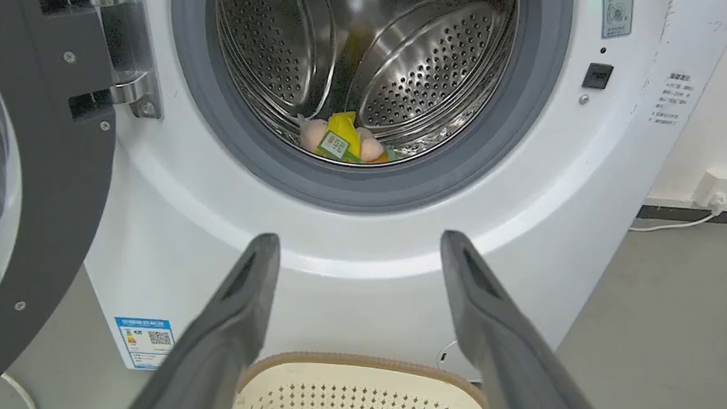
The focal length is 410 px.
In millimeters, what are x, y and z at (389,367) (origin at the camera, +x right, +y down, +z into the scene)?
(30, 195, 470)

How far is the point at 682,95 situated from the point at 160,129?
488 millimetres

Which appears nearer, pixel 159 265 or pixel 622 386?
pixel 159 265

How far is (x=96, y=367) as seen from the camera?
59.2cm

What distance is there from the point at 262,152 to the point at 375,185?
0.128 metres

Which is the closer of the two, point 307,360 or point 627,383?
point 307,360

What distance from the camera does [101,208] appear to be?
345 mm

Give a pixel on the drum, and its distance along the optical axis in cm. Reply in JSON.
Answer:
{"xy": [341, 140], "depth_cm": 54.8}

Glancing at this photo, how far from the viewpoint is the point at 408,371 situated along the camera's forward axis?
46.9cm

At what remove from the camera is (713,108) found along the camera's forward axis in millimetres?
931

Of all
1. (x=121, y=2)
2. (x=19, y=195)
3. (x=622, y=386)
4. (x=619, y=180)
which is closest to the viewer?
(x=19, y=195)

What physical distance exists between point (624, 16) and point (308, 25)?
49.3 cm

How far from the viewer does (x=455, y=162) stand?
1.407 ft

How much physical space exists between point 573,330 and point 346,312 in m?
0.493

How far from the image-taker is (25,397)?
1.766ft

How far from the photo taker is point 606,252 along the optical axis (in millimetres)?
456

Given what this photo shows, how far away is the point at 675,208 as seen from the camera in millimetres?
1063

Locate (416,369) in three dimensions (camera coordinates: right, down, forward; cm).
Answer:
(6.1, 19.6, 46.7)
